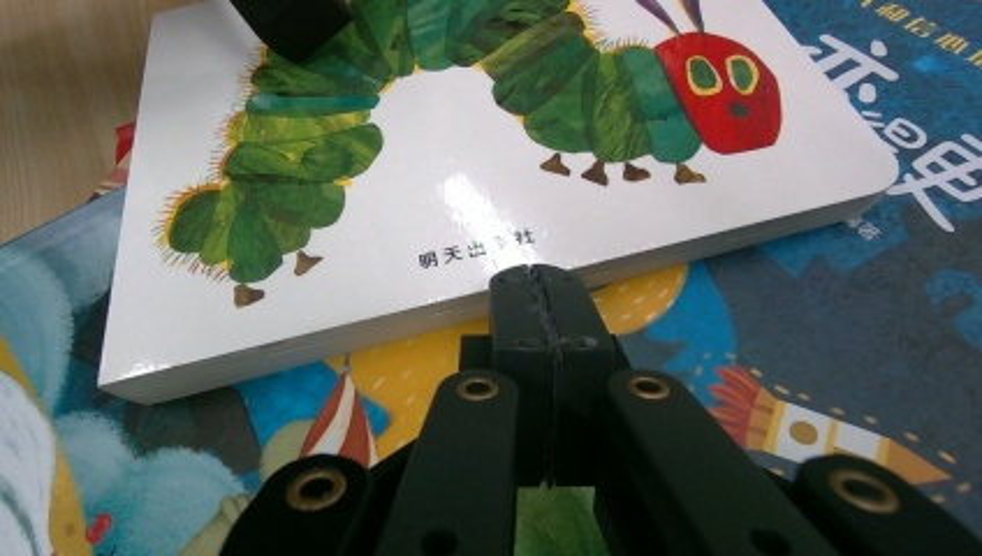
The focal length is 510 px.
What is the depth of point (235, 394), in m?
0.115
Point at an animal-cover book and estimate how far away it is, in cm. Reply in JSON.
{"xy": [607, 140], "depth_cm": 10.9}
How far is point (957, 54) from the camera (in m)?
0.139
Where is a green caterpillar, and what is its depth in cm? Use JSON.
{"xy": [598, 100], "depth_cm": 11.7}
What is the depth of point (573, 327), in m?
0.073
